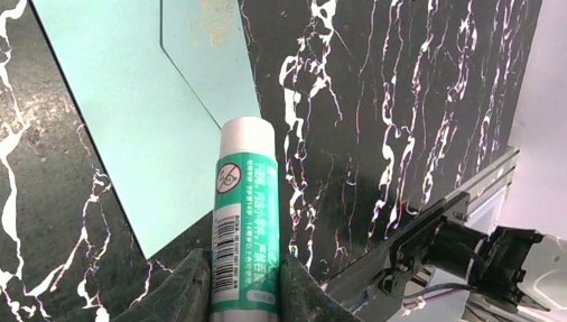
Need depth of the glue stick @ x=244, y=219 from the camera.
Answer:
It's roughly 133 millimetres from the lens.
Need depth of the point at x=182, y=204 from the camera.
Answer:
It's roughly 286 millimetres from the lens.
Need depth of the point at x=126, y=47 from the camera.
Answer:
It's roughly 232 millimetres from the lens.
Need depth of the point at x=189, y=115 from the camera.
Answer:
It's roughly 272 millimetres from the lens.
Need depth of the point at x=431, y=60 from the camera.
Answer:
It's roughly 491 millimetres from the lens.
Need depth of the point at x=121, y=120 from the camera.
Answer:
It's roughly 240 millimetres from the lens.
